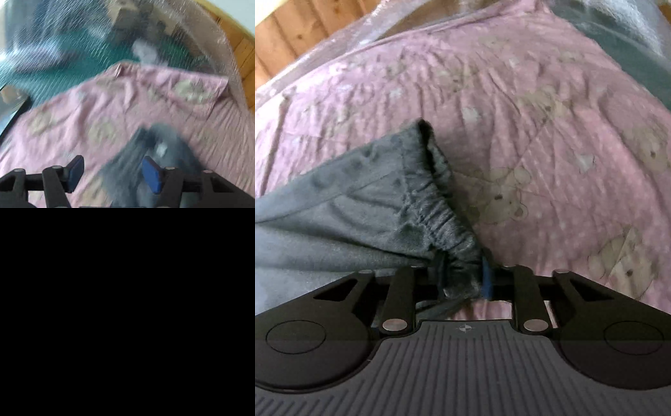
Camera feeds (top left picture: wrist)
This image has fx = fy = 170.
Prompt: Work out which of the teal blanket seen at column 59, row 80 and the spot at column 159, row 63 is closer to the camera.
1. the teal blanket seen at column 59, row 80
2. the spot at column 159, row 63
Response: 1

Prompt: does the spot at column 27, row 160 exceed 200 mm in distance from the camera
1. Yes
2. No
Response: 1

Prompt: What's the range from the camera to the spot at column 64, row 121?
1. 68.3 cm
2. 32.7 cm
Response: 2

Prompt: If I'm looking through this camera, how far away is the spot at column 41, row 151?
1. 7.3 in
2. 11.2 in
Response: 2

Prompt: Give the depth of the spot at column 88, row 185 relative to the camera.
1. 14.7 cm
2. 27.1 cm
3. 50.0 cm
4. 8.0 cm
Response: 2

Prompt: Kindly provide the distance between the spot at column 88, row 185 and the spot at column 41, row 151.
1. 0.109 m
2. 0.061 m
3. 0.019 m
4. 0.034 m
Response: 1

